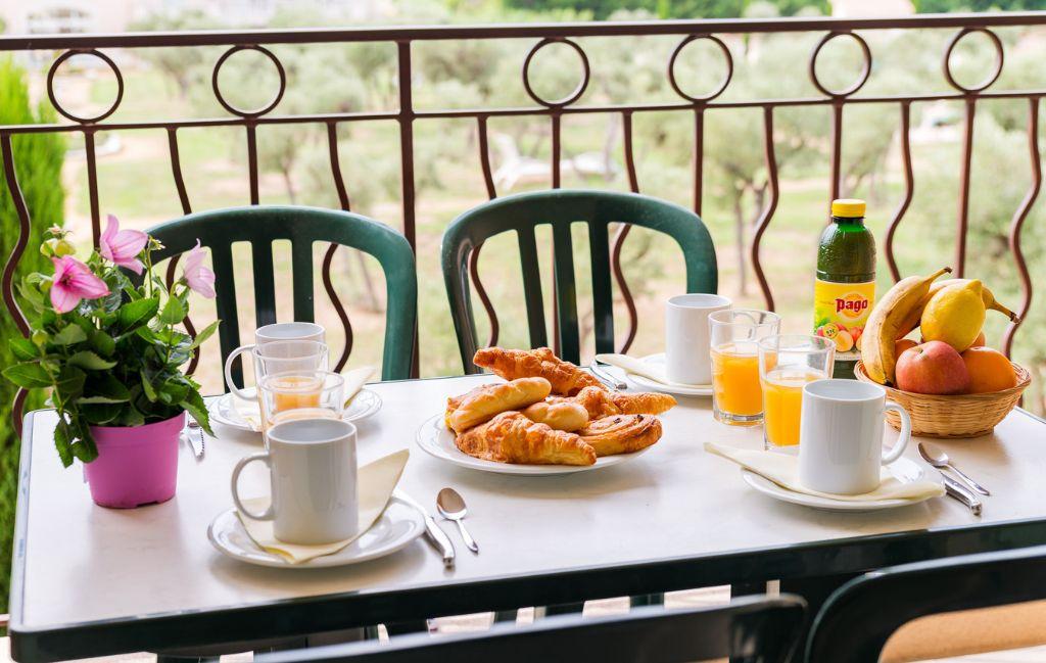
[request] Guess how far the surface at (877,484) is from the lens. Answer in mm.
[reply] 1428 millimeters
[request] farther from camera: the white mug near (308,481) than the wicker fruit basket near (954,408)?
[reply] no
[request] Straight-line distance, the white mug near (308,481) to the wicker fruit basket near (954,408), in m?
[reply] 0.590 meters
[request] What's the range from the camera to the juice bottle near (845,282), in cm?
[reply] 165.4 centimeters
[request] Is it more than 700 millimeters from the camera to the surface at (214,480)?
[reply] yes
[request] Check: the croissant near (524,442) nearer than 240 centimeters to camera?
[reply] yes
